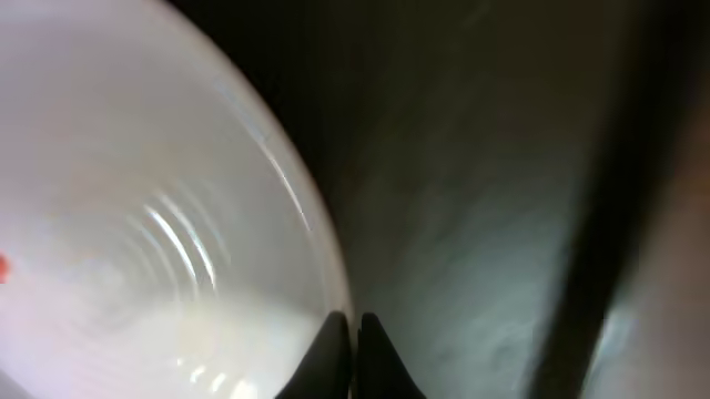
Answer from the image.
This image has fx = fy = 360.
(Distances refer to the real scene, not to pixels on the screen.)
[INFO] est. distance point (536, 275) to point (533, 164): 0.04 m
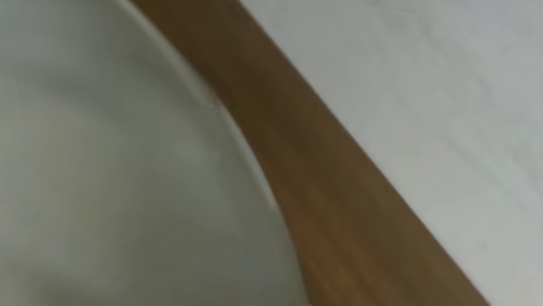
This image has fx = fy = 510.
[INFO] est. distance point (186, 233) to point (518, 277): 0.41 m
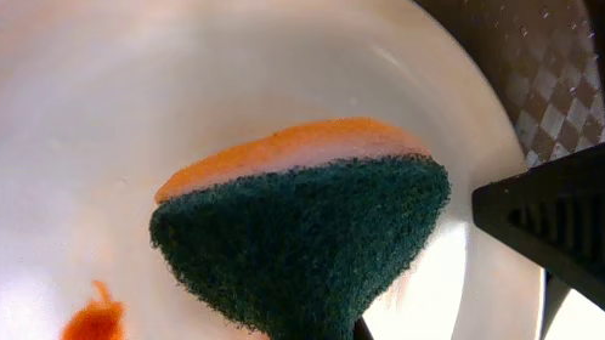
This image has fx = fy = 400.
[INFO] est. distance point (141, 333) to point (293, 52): 0.09 m
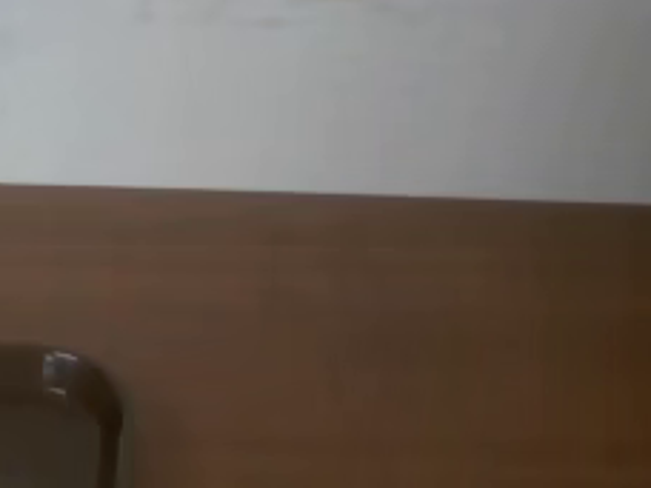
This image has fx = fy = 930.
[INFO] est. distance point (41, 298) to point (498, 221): 0.32 m
